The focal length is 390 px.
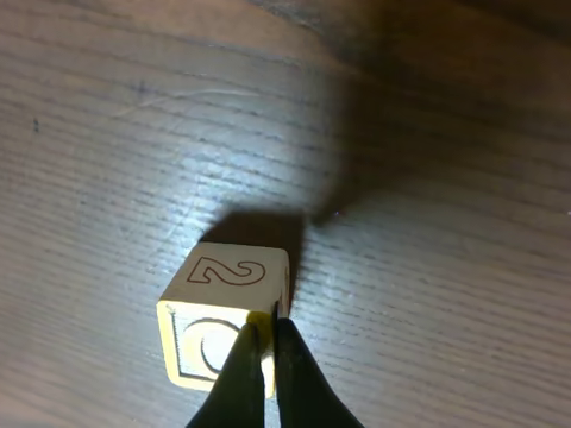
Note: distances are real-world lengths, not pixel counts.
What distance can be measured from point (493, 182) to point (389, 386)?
7.7 centimetres

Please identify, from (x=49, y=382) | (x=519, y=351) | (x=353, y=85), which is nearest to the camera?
(x=353, y=85)

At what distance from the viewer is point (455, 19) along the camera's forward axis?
0.088 meters

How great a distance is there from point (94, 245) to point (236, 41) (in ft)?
0.273

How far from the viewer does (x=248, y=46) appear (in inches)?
3.79

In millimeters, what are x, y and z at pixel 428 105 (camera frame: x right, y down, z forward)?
(35, -27, 96)

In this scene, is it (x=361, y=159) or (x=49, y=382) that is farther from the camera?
(x=49, y=382)

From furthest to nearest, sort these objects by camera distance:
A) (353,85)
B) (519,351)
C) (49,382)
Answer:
1. (49,382)
2. (519,351)
3. (353,85)

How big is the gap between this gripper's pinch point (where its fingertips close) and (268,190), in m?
0.044

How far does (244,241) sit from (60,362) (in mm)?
107

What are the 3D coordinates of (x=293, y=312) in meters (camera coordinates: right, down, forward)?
(0.002, 0.032, 0.128)

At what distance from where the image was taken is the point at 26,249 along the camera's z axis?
13.4cm

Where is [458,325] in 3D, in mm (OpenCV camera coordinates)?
(52, 34, 121)

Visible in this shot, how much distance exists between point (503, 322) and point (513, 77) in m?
0.070

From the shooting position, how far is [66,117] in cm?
11.0

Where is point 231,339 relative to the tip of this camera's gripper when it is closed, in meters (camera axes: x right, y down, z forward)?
(-0.006, -0.003, 0.001)

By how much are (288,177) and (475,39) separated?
5.5 centimetres

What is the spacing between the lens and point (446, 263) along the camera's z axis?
0.371 feet

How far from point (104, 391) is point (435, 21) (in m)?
0.180

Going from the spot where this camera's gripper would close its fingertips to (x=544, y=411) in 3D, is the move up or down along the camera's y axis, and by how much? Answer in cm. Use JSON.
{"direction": "down", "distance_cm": 2.9}

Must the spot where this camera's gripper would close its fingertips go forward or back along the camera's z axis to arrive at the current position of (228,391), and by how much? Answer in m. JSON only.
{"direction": "back", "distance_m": 0.032}

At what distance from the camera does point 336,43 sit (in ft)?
0.306

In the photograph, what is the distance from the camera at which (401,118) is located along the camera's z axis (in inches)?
3.88

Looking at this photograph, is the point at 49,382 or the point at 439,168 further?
the point at 49,382

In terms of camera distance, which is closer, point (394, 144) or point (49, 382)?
point (394, 144)

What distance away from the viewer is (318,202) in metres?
0.111

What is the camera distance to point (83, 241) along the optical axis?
12.9 cm
